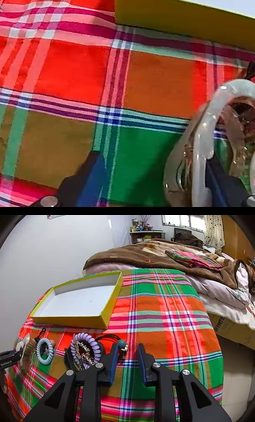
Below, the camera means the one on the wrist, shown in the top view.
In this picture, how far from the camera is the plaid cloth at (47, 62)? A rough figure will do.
about 15 cm
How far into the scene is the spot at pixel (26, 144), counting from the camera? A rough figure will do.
about 13 cm
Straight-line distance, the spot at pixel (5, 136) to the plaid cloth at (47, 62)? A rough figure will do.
about 6 cm
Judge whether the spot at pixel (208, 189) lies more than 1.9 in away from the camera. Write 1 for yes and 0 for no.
1
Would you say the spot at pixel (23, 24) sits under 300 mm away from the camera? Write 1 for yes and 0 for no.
1
